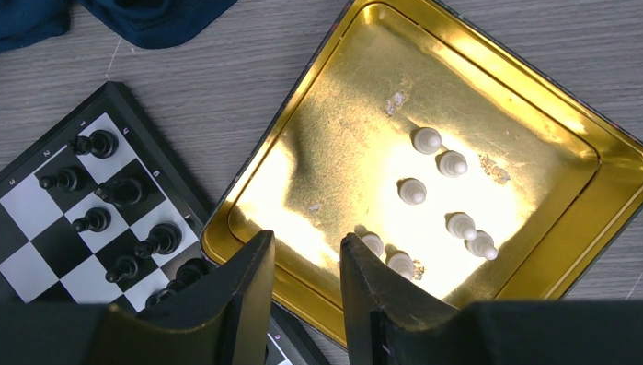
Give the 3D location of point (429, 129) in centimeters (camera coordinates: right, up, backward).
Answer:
(6.3, 3.1, -23.7)

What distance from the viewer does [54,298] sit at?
0.839ft

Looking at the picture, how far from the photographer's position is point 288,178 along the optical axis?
250 mm

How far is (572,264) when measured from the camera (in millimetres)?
202

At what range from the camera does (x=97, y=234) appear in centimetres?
24.8

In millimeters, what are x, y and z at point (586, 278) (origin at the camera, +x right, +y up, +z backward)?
(165, -60, -249)

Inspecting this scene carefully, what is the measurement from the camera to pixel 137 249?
21.4 centimetres

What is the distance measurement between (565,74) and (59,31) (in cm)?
30.6

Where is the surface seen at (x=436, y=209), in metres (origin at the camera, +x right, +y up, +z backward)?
(0.071, -0.017, -0.246)

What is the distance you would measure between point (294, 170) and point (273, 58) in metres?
0.069

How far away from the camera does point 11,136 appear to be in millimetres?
262

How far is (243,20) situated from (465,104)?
5.61 inches

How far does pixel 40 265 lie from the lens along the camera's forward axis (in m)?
0.254

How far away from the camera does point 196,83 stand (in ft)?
0.819

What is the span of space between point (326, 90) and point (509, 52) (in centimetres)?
10.1

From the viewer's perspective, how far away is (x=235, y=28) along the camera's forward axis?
24.4 centimetres

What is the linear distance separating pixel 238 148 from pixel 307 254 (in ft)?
0.265

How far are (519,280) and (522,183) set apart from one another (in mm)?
58
